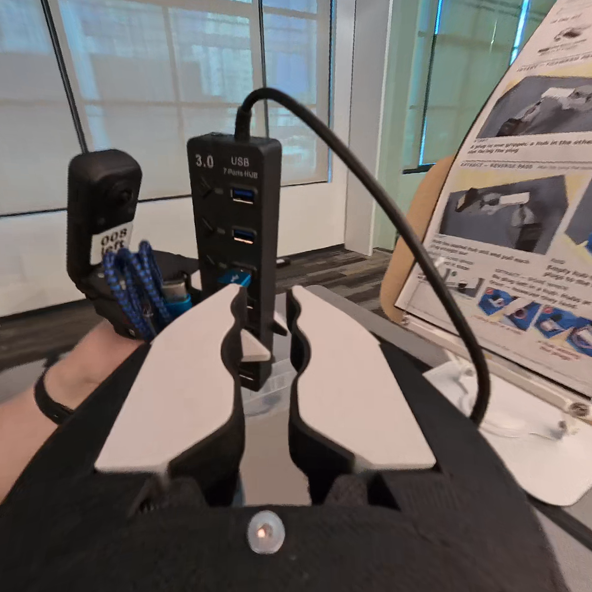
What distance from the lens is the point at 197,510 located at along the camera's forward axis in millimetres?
50

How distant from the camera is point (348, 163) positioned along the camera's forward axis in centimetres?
12.3

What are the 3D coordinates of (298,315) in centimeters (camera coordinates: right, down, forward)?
(0.0, 0.7, 10.9)

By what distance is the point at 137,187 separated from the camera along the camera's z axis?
0.226 metres

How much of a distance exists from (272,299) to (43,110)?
2.892m

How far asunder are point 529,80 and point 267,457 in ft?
1.806

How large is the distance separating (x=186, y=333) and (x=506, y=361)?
0.373m

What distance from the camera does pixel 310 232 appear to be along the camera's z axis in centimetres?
360.8

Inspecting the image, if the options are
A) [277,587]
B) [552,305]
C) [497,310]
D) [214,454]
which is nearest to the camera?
[277,587]

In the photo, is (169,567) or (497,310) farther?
(497,310)

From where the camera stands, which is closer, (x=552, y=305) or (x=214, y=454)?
(x=214, y=454)

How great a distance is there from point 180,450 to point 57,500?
0.072 ft

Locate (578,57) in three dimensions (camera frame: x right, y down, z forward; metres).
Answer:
(0.296, -0.252, 0.381)

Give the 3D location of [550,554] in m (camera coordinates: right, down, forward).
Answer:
(0.040, 0.041, 0.054)

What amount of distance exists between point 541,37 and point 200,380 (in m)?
0.571

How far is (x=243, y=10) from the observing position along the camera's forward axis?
2.650 meters

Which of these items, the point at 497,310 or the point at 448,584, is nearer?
the point at 448,584

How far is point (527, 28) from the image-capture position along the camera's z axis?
4.515 metres

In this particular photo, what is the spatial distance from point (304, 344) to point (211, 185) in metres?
0.116

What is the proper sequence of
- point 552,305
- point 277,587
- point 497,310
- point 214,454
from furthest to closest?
point 497,310 → point 552,305 → point 214,454 → point 277,587

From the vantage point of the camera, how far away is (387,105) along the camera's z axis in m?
3.340

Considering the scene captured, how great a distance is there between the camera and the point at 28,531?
49mm

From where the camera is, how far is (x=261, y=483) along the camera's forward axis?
377mm
